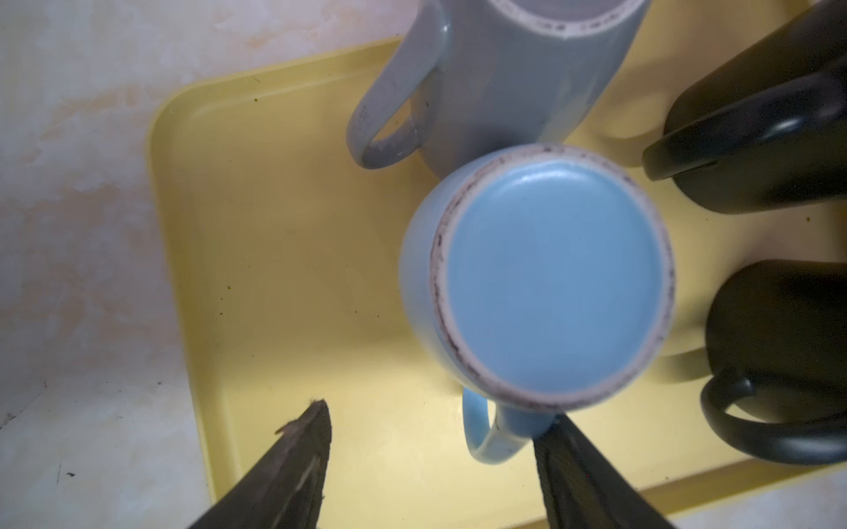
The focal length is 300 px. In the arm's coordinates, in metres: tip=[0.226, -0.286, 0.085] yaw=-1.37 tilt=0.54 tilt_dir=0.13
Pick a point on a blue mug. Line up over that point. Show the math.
Blue mug: pixel (541, 279)
Spot straight below the gripper: (421, 359)
Gap right in the image ≈ 0.025 m
Gap up in the image ≈ 0.043 m
Image right, in the arm's axes = (cos(yaw), sin(yaw)) = (cos(-1.37), sin(-1.37)) = (0.199, -0.980)
Image up, in the arm's axes = (-sin(yaw), cos(yaw)) = (0.980, 0.199)
Move = gap right · image right + gap up · image up = 0.025 · (0.199, -0.980) + 0.043 · (0.980, 0.199) = (0.047, -0.016) m
Target = tip + move = (0.226, -0.286) + (0.047, -0.016) = (0.273, -0.302) m
Distance to move = √(0.047² + (-0.016)²) = 0.050 m
Already lined up (within 0.02 m)? 0.050 ≥ 0.02, so no
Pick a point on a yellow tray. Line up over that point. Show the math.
Yellow tray: pixel (275, 229)
Spot straight below the gripper: (421, 359)
Gap right in the image ≈ -0.082 m
Gap up in the image ≈ 0.068 m
Image right, in the arm's axes = (cos(yaw), sin(yaw)) = (cos(-1.37), sin(-1.37)) = (0.199, -0.980)
Image up, in the arm's axes = (-sin(yaw), cos(yaw)) = (0.980, 0.199)
Move = gap right · image right + gap up · image up = -0.082 · (0.199, -0.980) + 0.068 · (0.980, 0.199) = (0.050, 0.094) m
Target = tip + move = (0.226, -0.286) + (0.050, 0.094) = (0.276, -0.192) m
Distance to move = √(0.050² + 0.094²) = 0.106 m
Already lined up (within 0.02 m)? 0.106 ≥ 0.02, so no
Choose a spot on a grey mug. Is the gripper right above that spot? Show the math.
Grey mug: pixel (495, 83)
Spot straight below the gripper: (421, 359)
Gap right in the image ≈ 0.020 m
Gap up in the image ≈ 0.096 m
Image right, in the arm's axes = (cos(yaw), sin(yaw)) = (cos(-1.37), sin(-1.37)) = (0.199, -0.980)
Image up, in the arm's axes = (-sin(yaw), cos(yaw)) = (0.980, 0.199)
Move = gap right · image right + gap up · image up = 0.020 · (0.199, -0.980) + 0.096 · (0.980, 0.199) = (0.098, 0.000) m
Target = tip + move = (0.226, -0.286) + (0.098, 0.000) = (0.324, -0.286) m
Distance to move = √(0.098² + 0.000²) = 0.098 m
Lined up (within 0.02 m)? 0.098 ≥ 0.02, so no
